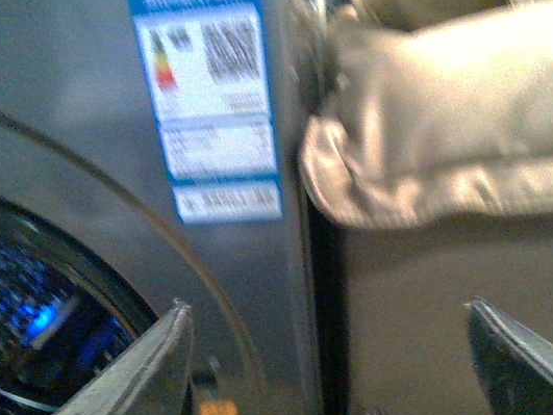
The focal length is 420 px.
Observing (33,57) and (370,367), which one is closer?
(33,57)

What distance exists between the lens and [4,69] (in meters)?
0.23

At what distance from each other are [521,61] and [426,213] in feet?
0.33

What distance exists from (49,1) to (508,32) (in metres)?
0.24

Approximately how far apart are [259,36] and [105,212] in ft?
0.48

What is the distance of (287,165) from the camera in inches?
9.35

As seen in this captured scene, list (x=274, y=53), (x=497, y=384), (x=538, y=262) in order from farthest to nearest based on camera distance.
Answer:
(x=538, y=262)
(x=274, y=53)
(x=497, y=384)

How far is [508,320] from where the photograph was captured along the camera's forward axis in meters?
0.09

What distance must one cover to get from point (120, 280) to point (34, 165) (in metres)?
0.10

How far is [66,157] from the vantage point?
0.25m

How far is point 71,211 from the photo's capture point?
0.892 ft

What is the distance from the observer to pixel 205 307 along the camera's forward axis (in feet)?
0.96

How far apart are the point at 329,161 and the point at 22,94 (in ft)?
0.58

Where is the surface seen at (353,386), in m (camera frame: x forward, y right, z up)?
(0.336, 0.064, -0.148)

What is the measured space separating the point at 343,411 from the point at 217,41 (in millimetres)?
309

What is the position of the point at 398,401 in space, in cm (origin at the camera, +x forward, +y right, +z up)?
(33.4, 10.0, -16.1)

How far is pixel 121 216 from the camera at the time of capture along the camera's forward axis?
0.27 meters

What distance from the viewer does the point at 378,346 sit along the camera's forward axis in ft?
1.03

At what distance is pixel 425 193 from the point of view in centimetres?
23.1

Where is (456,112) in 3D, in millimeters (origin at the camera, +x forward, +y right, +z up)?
(232, 102, 53)

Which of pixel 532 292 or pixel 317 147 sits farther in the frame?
pixel 532 292

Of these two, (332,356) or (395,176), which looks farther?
(332,356)

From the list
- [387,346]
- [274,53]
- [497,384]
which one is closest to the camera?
[497,384]
